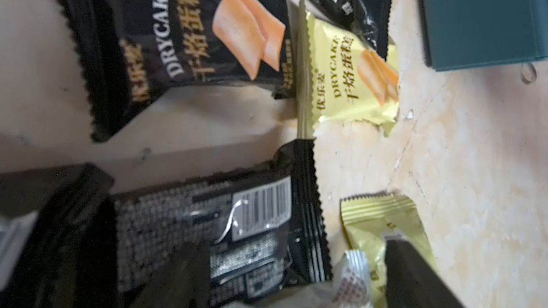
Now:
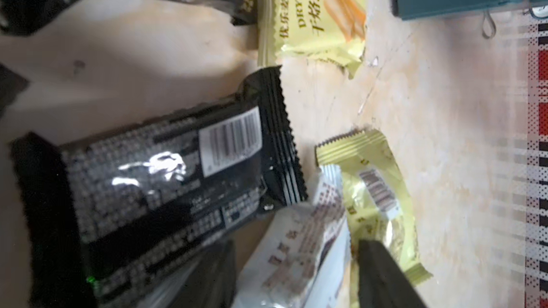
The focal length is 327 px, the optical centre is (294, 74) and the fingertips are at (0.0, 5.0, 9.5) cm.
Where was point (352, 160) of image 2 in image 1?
[378, 221]
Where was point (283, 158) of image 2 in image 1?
[311, 231]
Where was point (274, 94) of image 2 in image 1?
[306, 165]
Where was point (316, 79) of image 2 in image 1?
[352, 139]
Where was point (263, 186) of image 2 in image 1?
[288, 258]
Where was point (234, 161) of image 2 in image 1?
[262, 228]
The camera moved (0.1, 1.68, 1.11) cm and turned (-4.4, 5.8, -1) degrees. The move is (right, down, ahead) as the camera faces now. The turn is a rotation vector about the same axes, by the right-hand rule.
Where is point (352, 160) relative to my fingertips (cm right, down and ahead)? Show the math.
Match in image 1: (378, 221)
Lens distortion: small, but non-square pixels can throw off triangulation
Depth by eye ≈ 17.1 cm
Right of the camera ≈ 3.1 cm
Down from the camera ≈ 4.2 cm
Offset = (right, down, depth) − fingertips = (3.1, 4.2, 17.1) − (0.0, 5.0, 9.5) = (3.1, -0.8, 7.6) cm
Is that point where the fingertips would close? no
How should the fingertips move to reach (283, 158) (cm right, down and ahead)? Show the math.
Match in image 1: (311, 231)
Lens distortion: small, but non-square pixels can throw off triangulation
Depth by eye ≈ 12.7 cm
Right of the camera ≈ -0.4 cm
Down from the camera ≈ 3.1 cm
Offset = (right, down, depth) − fingertips = (-0.4, 3.1, 12.7) − (0.0, 5.0, 9.5) = (-0.4, -1.9, 3.2) cm
Is that point where the fingertips would close? no
